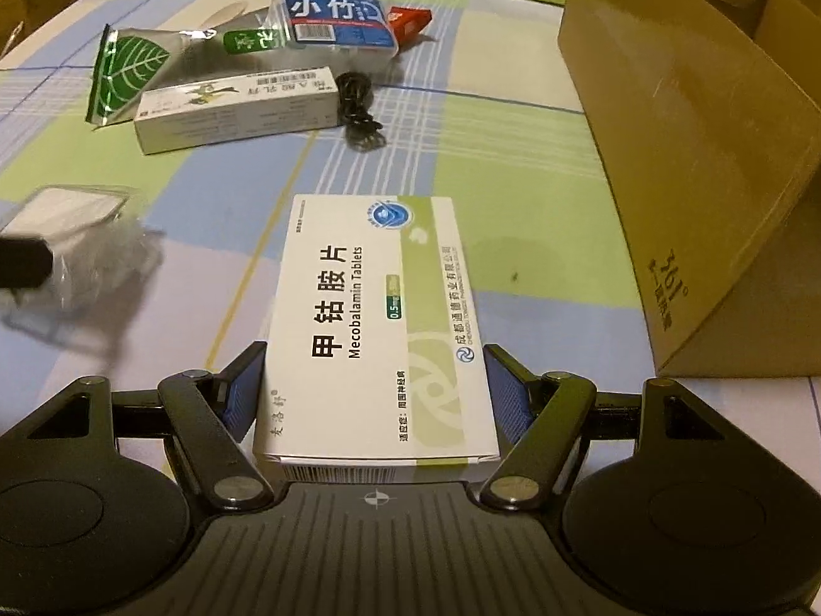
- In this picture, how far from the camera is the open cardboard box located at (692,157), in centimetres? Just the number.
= 15.8
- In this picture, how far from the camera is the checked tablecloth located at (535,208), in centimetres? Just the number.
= 24.3
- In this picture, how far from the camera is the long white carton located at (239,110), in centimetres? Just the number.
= 26.3
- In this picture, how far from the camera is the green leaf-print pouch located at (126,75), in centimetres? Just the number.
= 28.6
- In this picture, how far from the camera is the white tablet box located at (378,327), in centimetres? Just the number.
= 13.5
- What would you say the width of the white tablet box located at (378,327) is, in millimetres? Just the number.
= 61
